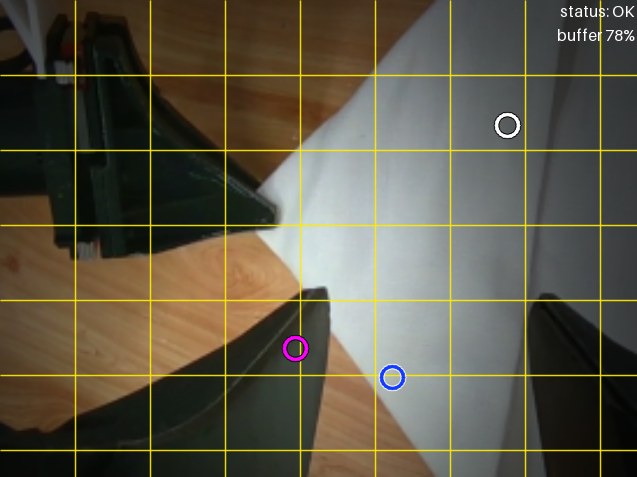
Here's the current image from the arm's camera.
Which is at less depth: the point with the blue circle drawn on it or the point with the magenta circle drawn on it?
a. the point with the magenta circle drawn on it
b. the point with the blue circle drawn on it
a. the point with the magenta circle drawn on it

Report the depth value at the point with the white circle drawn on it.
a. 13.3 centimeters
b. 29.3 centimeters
b. 29.3 centimeters

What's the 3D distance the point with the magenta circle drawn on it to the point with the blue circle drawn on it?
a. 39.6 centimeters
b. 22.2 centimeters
b. 22.2 centimeters

